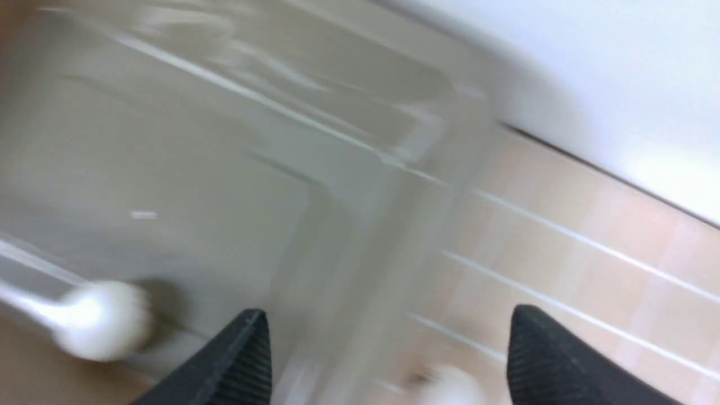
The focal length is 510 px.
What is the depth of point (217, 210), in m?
0.28
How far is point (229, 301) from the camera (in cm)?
27.1
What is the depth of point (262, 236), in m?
0.28
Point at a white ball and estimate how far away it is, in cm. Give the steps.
Position in the image: (103, 329)
Edges: (103, 280), (103, 361)
Size in pixels = 361 - 280 = 81 px
Real size ~ 4.0 cm
Distance = focal length * real size / size in pixels = 510 * 4.0 / 81 = 25.2 cm
